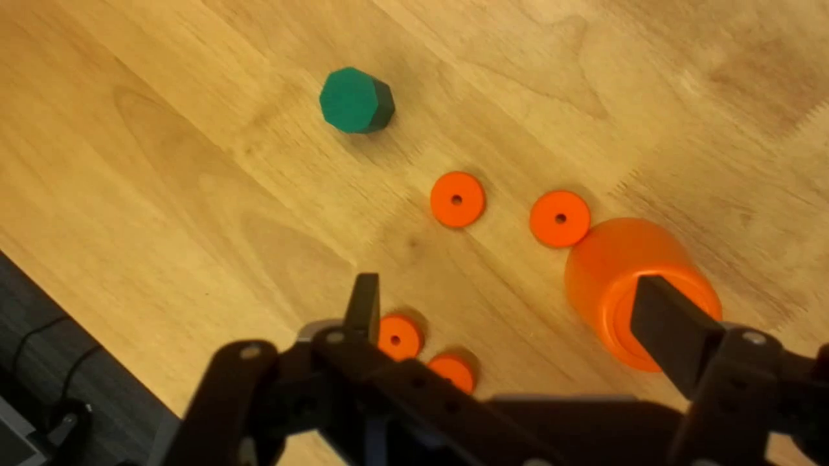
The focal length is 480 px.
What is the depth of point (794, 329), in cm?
29.3
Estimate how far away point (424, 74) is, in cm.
31.6
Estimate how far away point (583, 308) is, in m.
0.273
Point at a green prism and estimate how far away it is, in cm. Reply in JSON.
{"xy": [349, 99], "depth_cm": 29.2}
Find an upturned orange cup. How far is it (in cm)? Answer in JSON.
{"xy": [611, 285], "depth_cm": 23.6}
